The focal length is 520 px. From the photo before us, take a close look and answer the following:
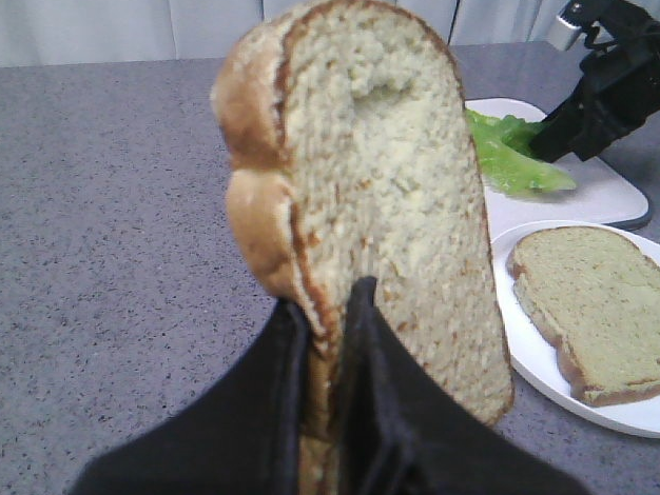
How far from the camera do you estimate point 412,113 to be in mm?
142

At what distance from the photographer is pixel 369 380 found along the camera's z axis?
0.289ft

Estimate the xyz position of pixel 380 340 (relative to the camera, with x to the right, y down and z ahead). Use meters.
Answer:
(0.009, 0.017, 0.098)

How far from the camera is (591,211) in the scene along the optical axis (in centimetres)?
45.5

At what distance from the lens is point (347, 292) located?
0.12m

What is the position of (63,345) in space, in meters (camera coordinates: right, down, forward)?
(-0.167, 0.061, 0.331)

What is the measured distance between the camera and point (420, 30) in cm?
14.0

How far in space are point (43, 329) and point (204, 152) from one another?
230 mm

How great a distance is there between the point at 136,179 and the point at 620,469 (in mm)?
418

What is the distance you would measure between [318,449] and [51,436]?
234 mm

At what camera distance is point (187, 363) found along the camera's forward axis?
32.5cm

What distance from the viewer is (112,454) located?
0.202ft

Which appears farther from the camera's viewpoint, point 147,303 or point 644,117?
point 644,117

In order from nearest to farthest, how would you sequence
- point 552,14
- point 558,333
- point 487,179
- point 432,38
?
point 432,38, point 558,333, point 487,179, point 552,14

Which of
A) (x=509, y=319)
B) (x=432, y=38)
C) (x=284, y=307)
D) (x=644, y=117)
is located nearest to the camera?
(x=284, y=307)

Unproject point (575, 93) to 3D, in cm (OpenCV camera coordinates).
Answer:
(21.3, -13.4, 44.5)

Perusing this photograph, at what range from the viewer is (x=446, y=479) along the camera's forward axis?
5.8cm

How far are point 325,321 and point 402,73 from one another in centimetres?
7.1

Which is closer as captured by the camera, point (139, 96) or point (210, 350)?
point (210, 350)

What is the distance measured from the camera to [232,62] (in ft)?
0.35

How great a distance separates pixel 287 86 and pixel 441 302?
8.1 cm

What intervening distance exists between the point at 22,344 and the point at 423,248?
29.2 centimetres

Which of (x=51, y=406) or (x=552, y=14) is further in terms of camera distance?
(x=552, y=14)
